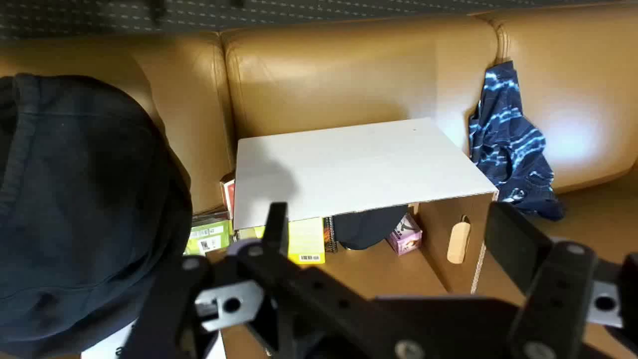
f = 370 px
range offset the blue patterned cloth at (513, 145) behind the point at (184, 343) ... 79.7cm
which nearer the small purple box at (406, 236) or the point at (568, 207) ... the small purple box at (406, 236)
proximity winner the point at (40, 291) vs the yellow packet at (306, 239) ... the point at (40, 291)
